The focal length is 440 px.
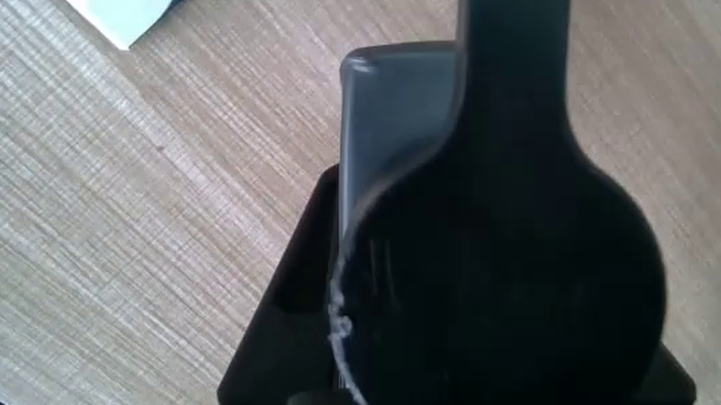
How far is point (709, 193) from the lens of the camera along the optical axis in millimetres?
237

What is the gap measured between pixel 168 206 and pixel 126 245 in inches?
0.95

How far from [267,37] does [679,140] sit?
0.218 metres

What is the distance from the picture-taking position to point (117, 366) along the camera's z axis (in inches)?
7.89

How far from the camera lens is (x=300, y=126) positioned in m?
0.199

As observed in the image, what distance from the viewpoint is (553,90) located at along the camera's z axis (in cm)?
5.1

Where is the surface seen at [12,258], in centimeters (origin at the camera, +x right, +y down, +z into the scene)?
(-14.2, 2.3, 18.9)

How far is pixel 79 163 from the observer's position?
0.617ft

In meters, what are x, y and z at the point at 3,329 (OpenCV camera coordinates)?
(-0.148, 0.053, 0.192)

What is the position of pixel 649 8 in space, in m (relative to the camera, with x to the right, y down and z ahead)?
(0.148, -0.099, 0.220)

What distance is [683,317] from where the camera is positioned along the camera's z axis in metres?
0.244

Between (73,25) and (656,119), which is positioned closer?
(73,25)

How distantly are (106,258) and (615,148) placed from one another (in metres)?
0.247

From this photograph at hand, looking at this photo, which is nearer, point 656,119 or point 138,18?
point 138,18

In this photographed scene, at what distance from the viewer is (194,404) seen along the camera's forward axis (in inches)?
8.17

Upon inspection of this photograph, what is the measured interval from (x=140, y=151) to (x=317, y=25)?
0.092 m

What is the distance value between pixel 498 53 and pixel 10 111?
0.203 metres

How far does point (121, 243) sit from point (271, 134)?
7.8 centimetres

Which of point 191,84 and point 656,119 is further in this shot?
point 656,119

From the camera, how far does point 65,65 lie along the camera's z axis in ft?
0.599

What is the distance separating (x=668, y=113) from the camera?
0.228m
